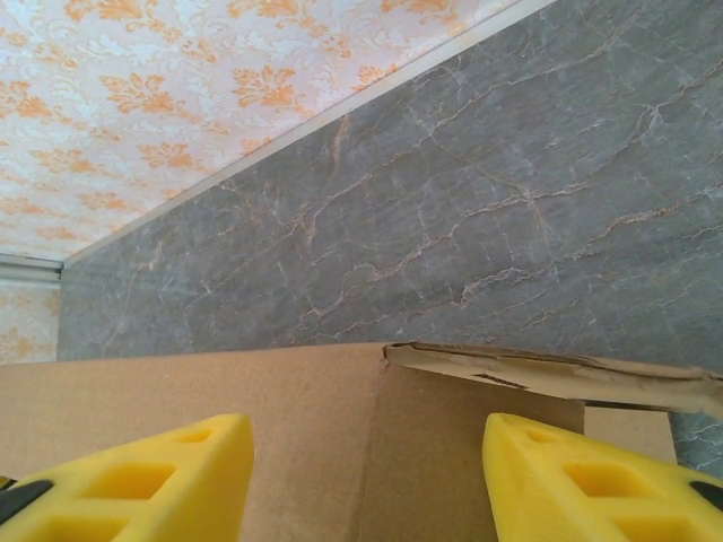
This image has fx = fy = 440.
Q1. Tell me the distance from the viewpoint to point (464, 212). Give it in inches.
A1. 10.5 inches.

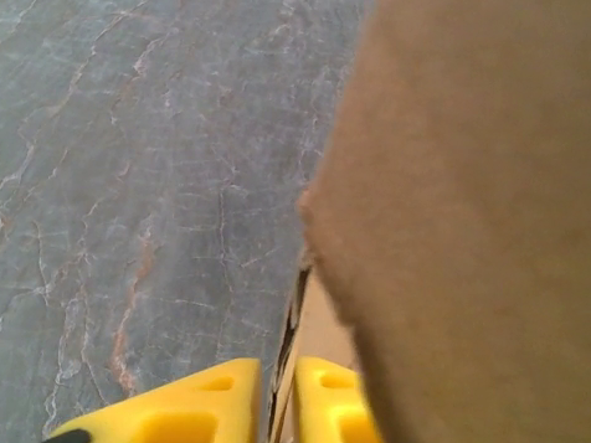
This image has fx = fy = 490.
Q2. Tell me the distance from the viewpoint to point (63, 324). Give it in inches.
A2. 10.0 inches.

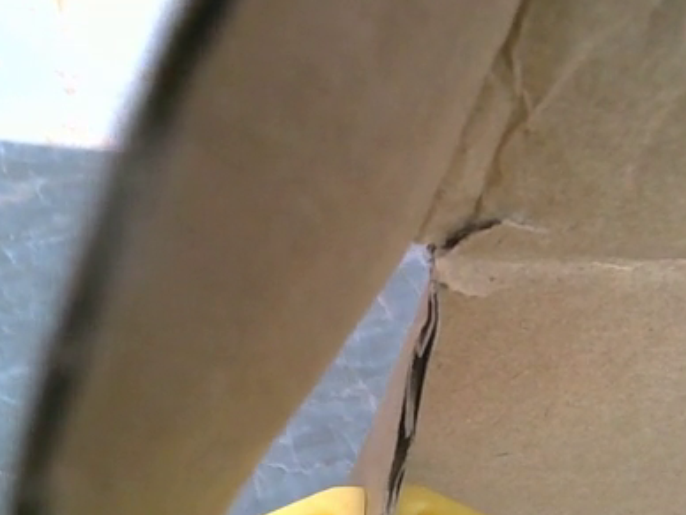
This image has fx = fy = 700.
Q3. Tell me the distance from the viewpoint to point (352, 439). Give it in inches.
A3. 12.0 inches.

